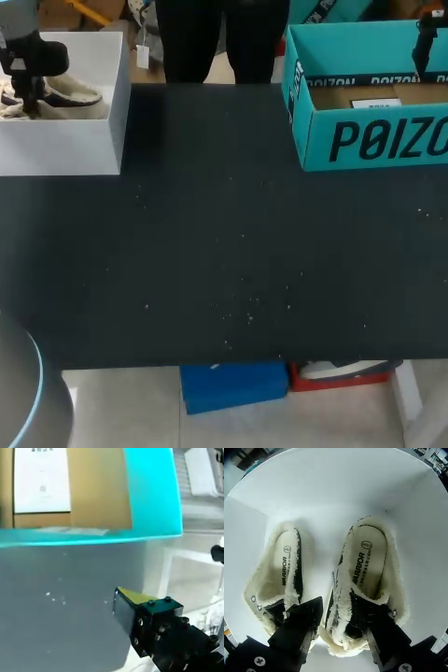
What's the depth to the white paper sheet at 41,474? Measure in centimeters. About 29.2 centimetres.
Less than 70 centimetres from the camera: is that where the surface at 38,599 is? Yes.
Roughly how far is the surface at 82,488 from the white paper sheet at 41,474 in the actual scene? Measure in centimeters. 8.7 centimetres or so.
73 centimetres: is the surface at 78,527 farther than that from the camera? No.
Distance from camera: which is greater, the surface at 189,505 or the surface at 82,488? I think the surface at 189,505.
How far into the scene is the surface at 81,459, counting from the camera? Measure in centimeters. I'd estimate 31.3 centimetres.
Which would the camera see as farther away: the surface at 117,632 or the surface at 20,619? The farther one is the surface at 117,632.
